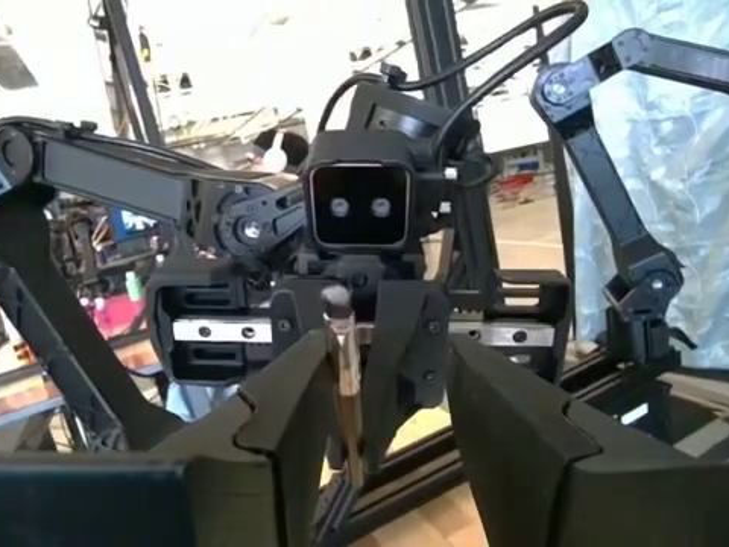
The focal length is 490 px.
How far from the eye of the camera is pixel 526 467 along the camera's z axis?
2.77 inches

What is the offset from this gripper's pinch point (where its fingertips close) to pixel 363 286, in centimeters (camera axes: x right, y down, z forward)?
(-0.7, -1.4, 11.0)

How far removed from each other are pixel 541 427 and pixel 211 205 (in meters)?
0.26

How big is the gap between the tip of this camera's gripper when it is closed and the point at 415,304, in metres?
0.09

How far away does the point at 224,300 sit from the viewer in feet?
0.77

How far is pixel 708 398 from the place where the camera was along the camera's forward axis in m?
1.99

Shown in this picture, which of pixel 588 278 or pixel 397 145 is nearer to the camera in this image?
pixel 397 145

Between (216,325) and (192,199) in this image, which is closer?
(216,325)

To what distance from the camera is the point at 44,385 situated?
1230 millimetres

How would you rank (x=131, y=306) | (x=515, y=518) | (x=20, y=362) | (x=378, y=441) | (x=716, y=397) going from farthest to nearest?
(x=716, y=397) → (x=131, y=306) → (x=20, y=362) → (x=378, y=441) → (x=515, y=518)

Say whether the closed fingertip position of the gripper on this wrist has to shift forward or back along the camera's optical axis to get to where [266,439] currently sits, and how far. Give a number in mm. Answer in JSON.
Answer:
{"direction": "back", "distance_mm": 49}

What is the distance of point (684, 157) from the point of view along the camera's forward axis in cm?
185.8

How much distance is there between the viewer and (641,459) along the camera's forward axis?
0.06 metres

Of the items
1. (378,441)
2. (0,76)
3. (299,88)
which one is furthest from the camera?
(299,88)

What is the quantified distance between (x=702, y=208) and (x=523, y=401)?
7.134ft

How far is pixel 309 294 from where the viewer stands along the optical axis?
20.2cm

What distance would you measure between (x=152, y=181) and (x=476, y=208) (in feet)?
0.98

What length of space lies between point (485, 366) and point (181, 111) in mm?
5375

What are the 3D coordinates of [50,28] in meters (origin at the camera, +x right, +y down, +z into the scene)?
(-2.575, -2.014, 3.924)

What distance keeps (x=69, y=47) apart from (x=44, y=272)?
4730 millimetres

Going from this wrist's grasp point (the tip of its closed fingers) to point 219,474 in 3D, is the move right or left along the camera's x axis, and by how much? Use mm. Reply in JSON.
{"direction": "left", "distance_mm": 18}

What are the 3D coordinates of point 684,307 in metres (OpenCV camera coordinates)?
(1.276, 0.137, 1.991)

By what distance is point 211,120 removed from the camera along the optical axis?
5.00 meters

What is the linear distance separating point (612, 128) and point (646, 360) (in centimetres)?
171.0

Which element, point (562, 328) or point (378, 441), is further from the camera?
point (562, 328)

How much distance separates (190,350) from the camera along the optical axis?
231mm

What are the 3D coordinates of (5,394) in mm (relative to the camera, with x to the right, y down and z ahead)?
(-916, 308, 1208)
